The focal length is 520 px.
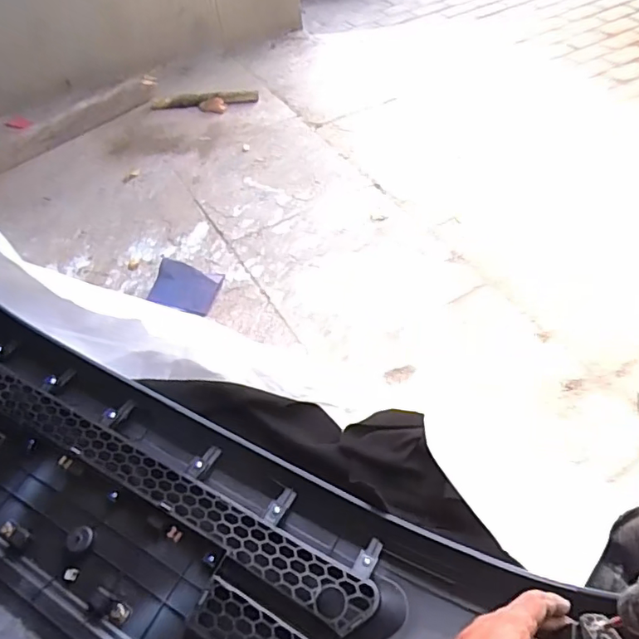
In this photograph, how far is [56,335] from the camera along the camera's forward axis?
96.8 cm

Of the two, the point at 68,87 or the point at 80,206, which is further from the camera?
the point at 68,87

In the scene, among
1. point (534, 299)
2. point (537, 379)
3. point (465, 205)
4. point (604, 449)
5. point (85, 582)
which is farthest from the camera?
point (465, 205)

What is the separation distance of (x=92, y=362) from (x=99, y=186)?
61.8 centimetres

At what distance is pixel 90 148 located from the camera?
4.683 feet

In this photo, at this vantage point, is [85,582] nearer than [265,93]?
Yes

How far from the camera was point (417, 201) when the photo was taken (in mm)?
1217

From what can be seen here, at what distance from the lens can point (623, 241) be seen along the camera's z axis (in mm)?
1144

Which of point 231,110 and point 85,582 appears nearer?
point 85,582

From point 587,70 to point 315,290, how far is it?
68.07 inches

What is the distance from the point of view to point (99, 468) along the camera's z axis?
789mm

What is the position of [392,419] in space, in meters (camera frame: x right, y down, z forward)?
(0.115, 0.158, 0.826)

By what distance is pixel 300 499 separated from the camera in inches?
29.85

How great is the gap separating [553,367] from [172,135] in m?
1.151

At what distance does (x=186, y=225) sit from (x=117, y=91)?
0.624 m

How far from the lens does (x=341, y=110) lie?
1567mm

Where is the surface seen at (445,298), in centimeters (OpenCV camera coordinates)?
(25.1, -4.2, 103.8)

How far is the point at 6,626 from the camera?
680mm

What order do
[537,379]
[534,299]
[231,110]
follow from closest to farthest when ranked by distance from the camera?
1. [537,379]
2. [534,299]
3. [231,110]

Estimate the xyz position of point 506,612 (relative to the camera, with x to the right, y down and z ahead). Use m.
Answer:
(0.162, 0.254, 0.453)

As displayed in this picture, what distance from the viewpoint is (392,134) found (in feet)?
4.668

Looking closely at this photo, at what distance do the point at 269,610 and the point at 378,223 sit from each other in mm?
812

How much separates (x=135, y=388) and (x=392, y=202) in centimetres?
70.6
